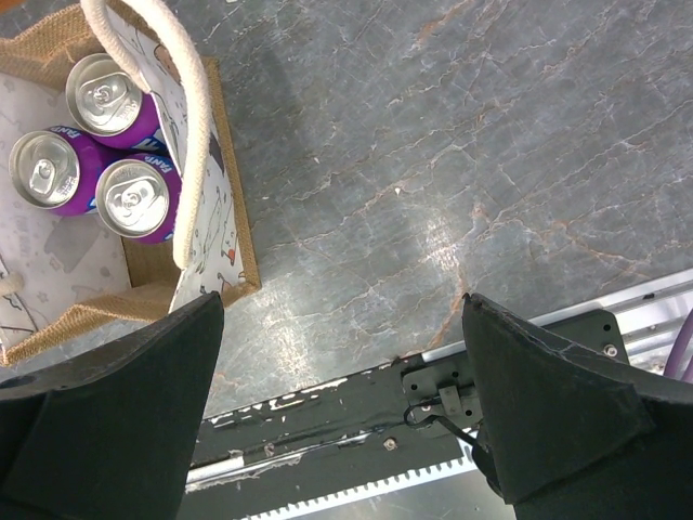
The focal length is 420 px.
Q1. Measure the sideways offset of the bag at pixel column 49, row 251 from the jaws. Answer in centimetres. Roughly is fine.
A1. left by 23

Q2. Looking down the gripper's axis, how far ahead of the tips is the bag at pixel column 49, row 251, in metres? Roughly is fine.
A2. 0.13

